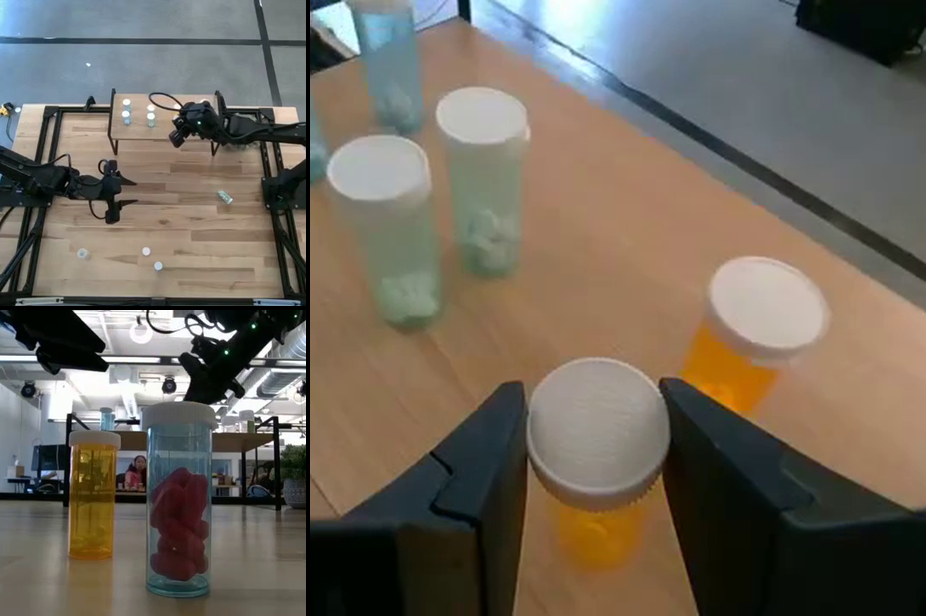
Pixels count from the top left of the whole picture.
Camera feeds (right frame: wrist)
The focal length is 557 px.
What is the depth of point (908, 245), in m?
1.62
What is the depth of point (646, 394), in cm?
9.7
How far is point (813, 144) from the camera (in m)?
1.89
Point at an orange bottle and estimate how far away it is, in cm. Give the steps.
Pixel: (596, 449)
Endpoints: (531, 463), (661, 463)
Span in pixels = 661 - 531 = 130 px
Real span: about 2.1 cm
Distance from the camera = focal length * real span / span in pixels = 557 * 2.1 / 130 = 9.0 cm
